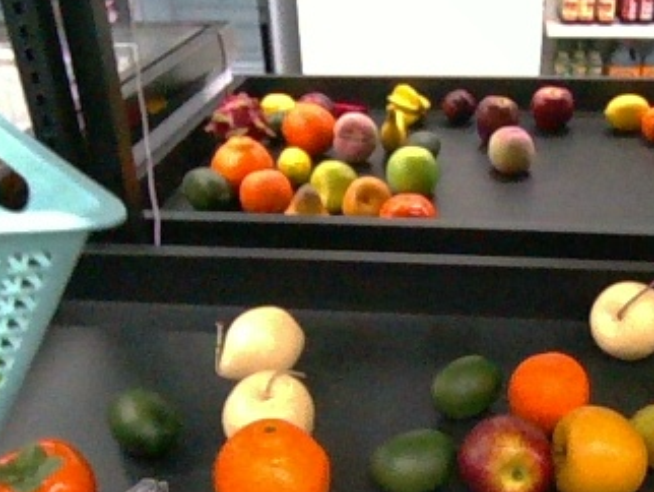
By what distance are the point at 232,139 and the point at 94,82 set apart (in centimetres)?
35.6

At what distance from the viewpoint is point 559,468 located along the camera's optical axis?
65.6cm

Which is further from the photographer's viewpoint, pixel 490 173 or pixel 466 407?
pixel 490 173

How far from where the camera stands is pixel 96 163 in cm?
103.1

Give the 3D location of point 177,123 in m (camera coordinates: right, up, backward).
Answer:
(-0.252, 0.208, -1.468)

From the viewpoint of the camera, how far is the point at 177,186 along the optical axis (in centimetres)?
135.3

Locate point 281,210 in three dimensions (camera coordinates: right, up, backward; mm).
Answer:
(-64, 50, -1223)

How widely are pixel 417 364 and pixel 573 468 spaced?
25.4 centimetres

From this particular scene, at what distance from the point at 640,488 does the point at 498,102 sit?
960 millimetres

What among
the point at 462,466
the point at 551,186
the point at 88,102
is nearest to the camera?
the point at 462,466

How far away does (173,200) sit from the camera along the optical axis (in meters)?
1.304

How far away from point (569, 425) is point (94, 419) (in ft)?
1.553

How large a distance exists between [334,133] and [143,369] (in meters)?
0.661

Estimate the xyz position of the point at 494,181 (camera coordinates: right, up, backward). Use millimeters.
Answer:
(276, 105, -1325)

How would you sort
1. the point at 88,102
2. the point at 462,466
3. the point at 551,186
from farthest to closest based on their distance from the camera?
the point at 551,186 → the point at 88,102 → the point at 462,466

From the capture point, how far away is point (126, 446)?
0.761 metres

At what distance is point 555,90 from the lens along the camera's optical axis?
154.8 cm

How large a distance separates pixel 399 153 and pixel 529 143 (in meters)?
0.226

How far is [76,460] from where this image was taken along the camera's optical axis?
26.97 inches

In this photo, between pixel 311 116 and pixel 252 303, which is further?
pixel 311 116

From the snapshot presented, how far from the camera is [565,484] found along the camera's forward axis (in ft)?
2.133

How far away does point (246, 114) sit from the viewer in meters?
1.464
